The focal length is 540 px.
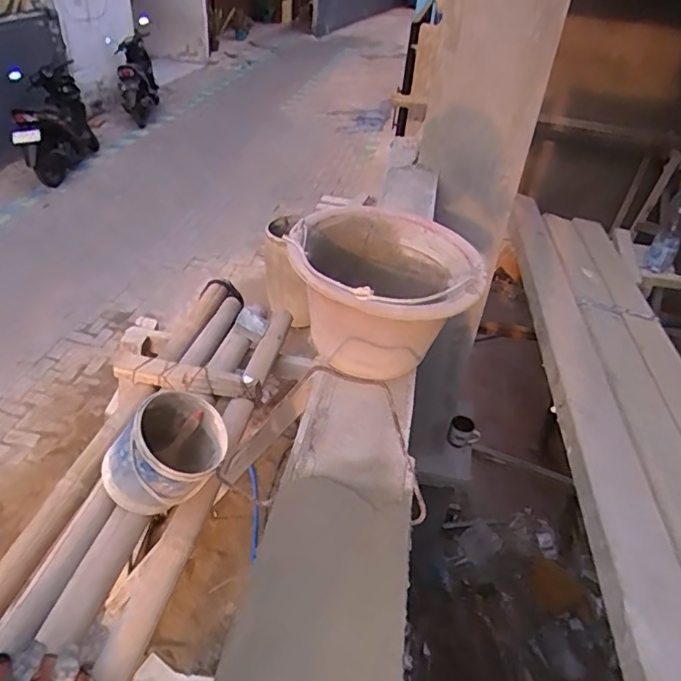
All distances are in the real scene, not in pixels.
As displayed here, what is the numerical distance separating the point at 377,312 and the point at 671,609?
67.1cm

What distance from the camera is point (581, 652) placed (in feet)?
6.225

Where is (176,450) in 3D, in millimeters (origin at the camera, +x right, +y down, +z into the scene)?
(-326, 219, 1075)

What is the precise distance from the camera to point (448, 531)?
2344mm

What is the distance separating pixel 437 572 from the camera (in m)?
2.169

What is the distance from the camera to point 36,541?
3.172ft

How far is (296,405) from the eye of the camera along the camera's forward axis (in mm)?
1445

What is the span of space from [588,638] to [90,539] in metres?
1.777

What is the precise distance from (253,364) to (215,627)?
4.305 feet

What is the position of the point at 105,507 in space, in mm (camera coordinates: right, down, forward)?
(-451, 321, 1039)

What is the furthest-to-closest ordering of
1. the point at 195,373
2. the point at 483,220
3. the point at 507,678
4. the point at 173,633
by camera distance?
the point at 173,633 > the point at 507,678 > the point at 483,220 > the point at 195,373

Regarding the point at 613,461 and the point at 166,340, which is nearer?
the point at 613,461

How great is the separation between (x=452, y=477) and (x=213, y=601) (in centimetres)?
114.7

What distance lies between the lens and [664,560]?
2.937 feet

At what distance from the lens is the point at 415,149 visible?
1.363 metres

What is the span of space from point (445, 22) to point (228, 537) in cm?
206.6

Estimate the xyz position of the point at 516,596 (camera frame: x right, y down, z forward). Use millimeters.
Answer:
(666, 967, 2051)

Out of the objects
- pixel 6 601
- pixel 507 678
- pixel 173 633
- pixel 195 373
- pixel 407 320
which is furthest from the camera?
pixel 173 633

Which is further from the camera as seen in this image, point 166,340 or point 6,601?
point 166,340

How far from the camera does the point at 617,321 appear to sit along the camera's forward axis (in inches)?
51.78

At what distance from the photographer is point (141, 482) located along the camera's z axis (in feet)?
3.139

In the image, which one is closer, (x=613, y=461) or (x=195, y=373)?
(x=613, y=461)

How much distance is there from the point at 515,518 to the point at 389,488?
6.749 feet
